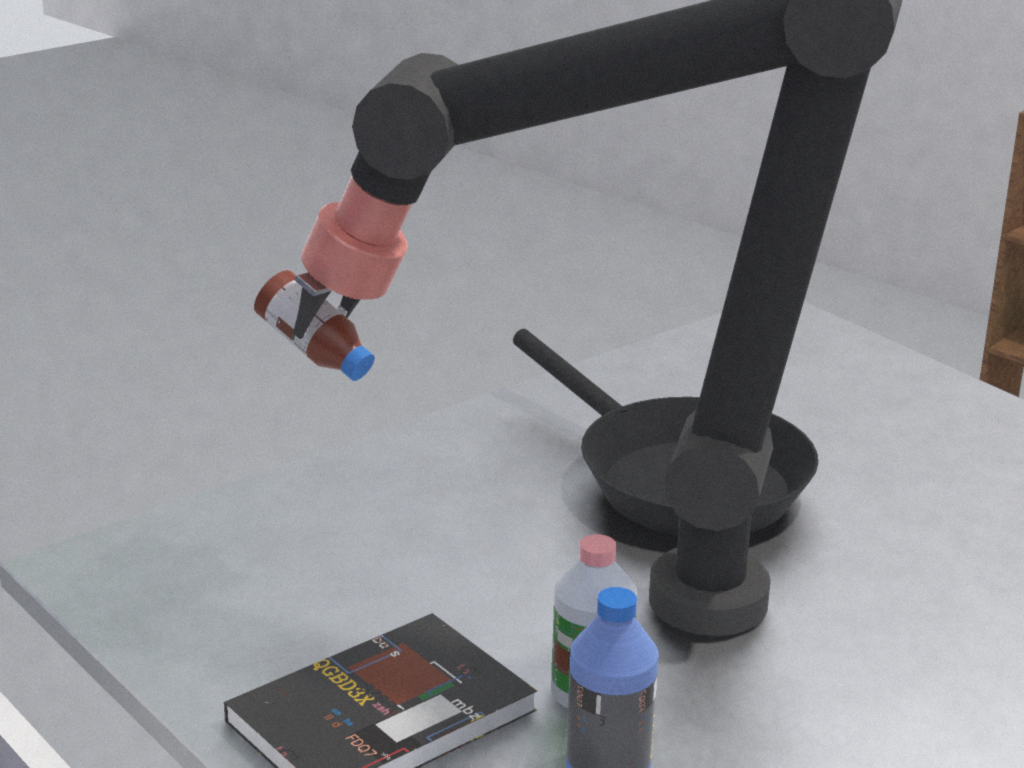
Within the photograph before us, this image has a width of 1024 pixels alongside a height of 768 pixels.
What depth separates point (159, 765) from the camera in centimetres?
278.2

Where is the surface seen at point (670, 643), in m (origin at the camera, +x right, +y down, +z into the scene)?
(0.141, 0.231, 1.648)

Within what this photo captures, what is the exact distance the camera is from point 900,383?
2122 mm

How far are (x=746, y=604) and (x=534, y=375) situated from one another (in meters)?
2.35

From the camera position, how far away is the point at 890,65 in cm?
425.9

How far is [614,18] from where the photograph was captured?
475.1 centimetres

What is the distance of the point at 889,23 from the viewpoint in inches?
54.62

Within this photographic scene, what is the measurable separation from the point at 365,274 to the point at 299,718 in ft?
1.26

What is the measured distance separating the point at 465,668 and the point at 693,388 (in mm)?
628

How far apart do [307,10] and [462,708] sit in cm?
426.3

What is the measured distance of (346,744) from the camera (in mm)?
1477

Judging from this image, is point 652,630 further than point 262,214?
No

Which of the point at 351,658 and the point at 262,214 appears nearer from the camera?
the point at 351,658

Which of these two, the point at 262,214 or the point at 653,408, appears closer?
the point at 653,408

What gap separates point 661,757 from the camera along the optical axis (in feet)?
4.93

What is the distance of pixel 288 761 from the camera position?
1464mm

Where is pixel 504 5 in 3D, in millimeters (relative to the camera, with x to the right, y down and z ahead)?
(-20, -1021, 4987)

